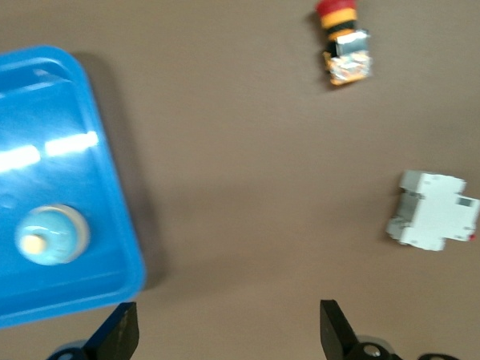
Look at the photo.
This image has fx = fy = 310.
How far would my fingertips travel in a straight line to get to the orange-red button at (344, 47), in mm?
251 mm
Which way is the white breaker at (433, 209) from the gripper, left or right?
right
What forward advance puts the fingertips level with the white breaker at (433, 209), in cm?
14.8 cm
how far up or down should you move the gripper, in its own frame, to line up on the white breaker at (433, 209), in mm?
up by 27 mm
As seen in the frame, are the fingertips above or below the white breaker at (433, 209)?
below
